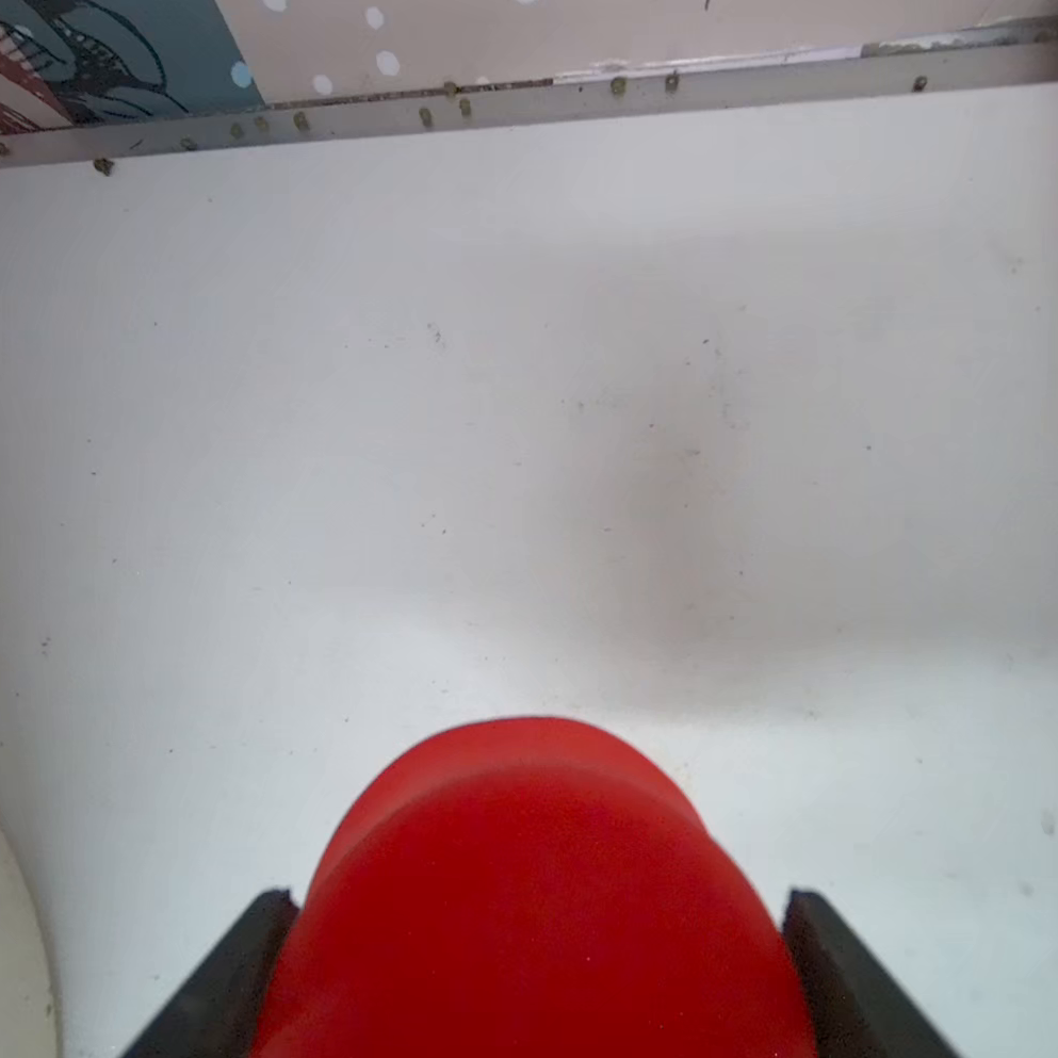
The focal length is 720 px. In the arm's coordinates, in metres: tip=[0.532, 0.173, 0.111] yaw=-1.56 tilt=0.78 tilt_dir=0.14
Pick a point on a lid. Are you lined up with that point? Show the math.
Lid: pixel (507, 1005)
Going straight down, the gripper lands at: (538, 928)
Offset right in the picture ≈ -0.001 m
Offset up in the picture ≈ -0.003 m
Picture right, in the arm's axes = (cos(yaw), sin(yaw)) = (cos(-1.56), sin(-1.56)) = (0.011, -1.000)
Picture up, in the arm's axes = (-sin(yaw), cos(yaw)) = (1.000, 0.011)
Move = offset right × picture right + offset up × picture up = -0.001 × (0.011, -1.000) + (-0.003) × (1.000, 0.011) = (-0.003, 0.001) m
Target = tip + move = (0.532, 0.173) + (-0.003, 0.001) = (0.529, 0.174) m
Distance to move = √((-0.003)² + 0.001²) = 0.003 m
Lined up (within 0.02 m)? 0.003 < 0.02, so yes
